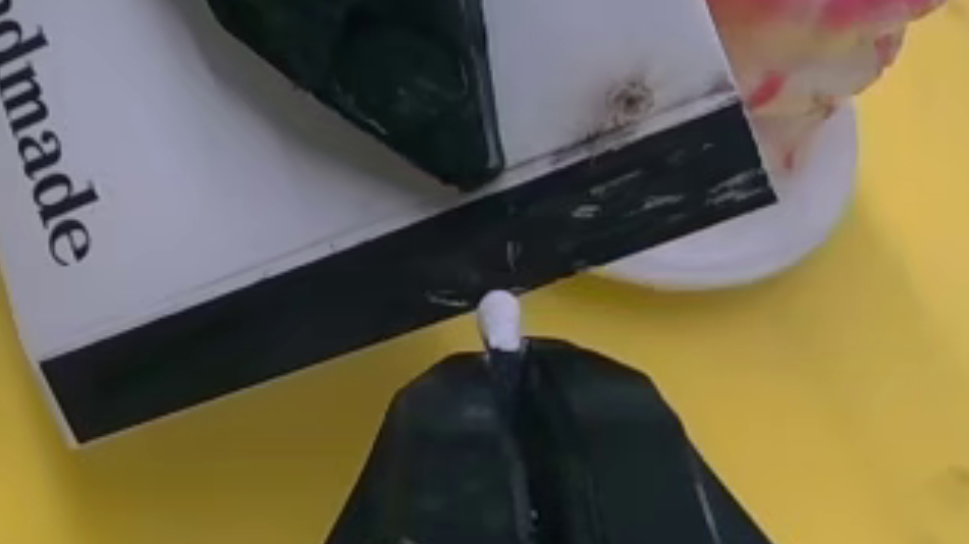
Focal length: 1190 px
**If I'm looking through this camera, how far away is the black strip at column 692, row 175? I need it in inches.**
4.8 inches

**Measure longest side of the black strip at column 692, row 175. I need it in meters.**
0.086 meters

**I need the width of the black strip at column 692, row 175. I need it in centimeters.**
1.1 centimeters

